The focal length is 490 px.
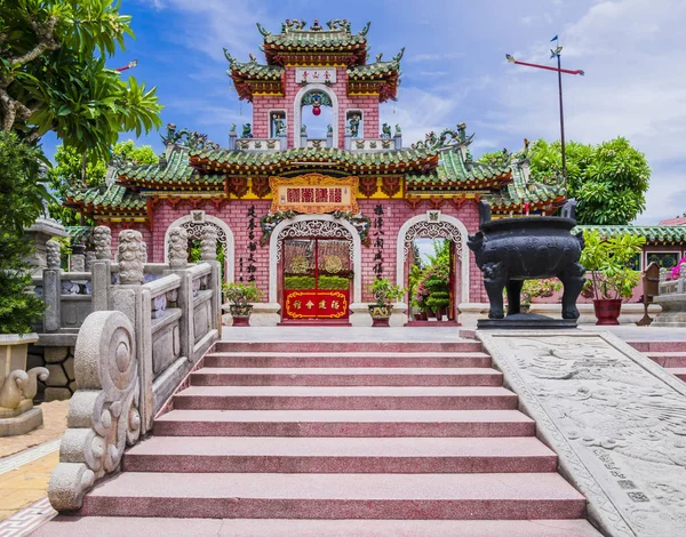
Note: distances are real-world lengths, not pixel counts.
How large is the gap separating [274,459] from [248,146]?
11201 mm

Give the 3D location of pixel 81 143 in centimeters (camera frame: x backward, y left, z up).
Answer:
(-663, 355, 170)

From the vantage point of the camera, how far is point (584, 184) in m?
25.0

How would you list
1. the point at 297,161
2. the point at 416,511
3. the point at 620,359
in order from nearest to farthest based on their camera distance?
1. the point at 416,511
2. the point at 620,359
3. the point at 297,161

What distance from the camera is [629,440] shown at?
139 inches

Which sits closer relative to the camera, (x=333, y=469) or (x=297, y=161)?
(x=333, y=469)

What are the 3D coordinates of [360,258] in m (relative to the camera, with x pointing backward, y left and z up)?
(-12.95, -0.47, 0.26)

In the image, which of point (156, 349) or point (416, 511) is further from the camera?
point (156, 349)

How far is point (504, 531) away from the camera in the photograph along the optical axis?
291 centimetres

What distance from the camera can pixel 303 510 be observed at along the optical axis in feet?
10.2

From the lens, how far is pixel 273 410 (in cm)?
429

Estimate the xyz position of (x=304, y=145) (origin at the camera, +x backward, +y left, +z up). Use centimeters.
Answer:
(-1361, 107, 343)

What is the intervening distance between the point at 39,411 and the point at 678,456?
6.10 meters

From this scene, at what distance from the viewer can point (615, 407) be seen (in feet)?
13.0

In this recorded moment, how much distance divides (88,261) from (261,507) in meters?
10.5

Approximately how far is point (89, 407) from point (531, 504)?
2.90 meters

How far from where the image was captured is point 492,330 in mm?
5680

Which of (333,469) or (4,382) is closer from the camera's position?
(333,469)

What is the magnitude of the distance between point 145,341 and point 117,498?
1.20 m

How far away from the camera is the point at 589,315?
1326cm

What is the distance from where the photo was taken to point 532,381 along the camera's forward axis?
4418mm

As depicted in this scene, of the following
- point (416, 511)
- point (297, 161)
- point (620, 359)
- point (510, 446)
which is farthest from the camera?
point (297, 161)

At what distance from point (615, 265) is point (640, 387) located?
28.4 ft
